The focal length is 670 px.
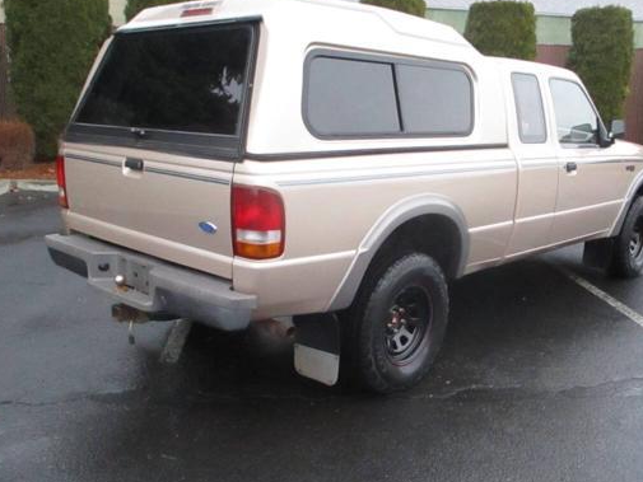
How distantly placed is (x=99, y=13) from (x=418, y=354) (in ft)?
33.6

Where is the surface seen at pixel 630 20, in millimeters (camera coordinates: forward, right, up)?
(13248, 6262, 4459)

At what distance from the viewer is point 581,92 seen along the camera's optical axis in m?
5.70

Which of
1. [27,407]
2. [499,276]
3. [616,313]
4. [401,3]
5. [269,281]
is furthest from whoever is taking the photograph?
[401,3]

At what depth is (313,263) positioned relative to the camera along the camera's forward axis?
3.29m

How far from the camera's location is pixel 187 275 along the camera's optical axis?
3.40 metres

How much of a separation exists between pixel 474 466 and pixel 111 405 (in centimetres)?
201

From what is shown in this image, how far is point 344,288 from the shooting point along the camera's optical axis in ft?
11.4

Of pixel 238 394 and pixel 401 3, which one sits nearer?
pixel 238 394

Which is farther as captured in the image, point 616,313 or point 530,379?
point 616,313

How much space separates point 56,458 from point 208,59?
83.4 inches

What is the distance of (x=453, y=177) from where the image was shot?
403 cm

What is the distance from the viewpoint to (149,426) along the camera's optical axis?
3.63 metres

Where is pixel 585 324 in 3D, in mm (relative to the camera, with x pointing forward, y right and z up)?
(5288, 2101, -670)

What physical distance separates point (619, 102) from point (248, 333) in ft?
37.1

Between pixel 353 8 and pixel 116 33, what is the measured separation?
59.3 inches

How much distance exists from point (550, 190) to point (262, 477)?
3.04 metres

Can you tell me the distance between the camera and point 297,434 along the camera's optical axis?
11.8 feet

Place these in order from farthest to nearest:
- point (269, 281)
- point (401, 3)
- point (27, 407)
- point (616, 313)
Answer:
point (401, 3), point (616, 313), point (27, 407), point (269, 281)

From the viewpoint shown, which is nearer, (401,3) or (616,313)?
(616,313)

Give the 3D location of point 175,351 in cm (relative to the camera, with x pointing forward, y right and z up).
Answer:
(459, -98, -74)

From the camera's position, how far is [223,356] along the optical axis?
4550 millimetres

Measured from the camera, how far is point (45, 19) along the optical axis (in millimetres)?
11596
